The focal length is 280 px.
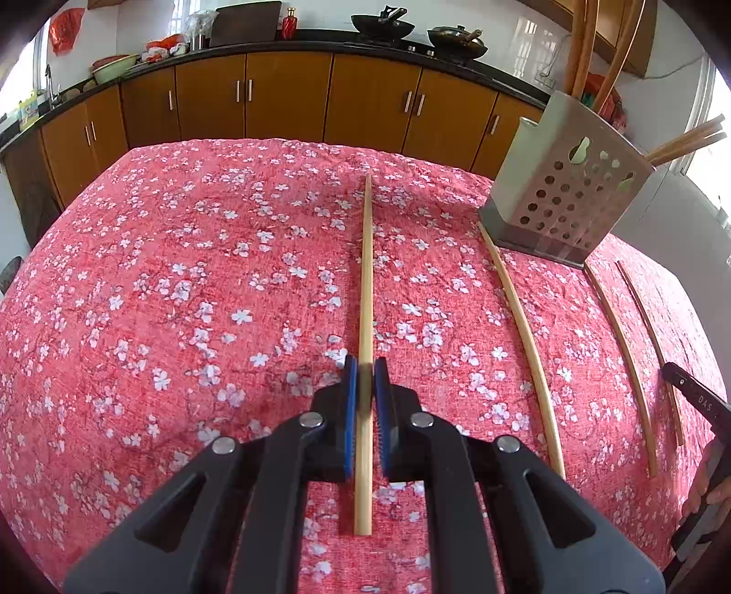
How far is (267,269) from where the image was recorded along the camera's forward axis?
0.537ft

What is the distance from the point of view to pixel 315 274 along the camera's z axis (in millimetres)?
168

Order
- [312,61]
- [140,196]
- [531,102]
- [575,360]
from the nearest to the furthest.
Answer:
[575,360]
[140,196]
[312,61]
[531,102]

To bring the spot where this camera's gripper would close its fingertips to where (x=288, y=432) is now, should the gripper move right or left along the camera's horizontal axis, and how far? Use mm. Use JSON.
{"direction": "left", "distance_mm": 21}

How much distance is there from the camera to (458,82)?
0.938m

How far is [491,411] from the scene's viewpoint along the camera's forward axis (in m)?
0.130

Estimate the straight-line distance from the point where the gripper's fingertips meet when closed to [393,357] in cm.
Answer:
1.9

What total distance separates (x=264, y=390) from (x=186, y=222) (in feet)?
0.487

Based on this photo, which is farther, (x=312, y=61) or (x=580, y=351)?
(x=312, y=61)

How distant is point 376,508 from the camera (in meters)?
0.094

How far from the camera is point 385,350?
144 millimetres

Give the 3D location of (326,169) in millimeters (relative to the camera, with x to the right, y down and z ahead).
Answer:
(-37, -128, 255)

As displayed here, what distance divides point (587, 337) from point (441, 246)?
147 mm

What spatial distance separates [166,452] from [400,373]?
0.122 m

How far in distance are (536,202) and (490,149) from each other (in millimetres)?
1324

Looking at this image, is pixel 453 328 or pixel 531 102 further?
pixel 531 102

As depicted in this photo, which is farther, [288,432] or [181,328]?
[181,328]

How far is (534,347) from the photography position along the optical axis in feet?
0.506

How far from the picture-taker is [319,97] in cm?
100.4

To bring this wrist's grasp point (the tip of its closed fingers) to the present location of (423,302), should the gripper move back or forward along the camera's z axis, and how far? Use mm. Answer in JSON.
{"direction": "forward", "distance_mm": 38}

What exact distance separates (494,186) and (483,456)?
23.5cm

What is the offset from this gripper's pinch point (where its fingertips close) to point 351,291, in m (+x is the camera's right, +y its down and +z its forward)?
(-0.007, -0.039, 0.034)

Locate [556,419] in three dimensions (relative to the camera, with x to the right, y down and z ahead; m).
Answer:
(0.116, 0.073, 0.129)

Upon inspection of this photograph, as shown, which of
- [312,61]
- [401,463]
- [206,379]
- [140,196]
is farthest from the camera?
[312,61]

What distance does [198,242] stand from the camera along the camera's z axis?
0.552 ft

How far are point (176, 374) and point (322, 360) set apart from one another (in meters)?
0.076

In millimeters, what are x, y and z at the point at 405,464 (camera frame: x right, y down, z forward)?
(11, 45, 67)
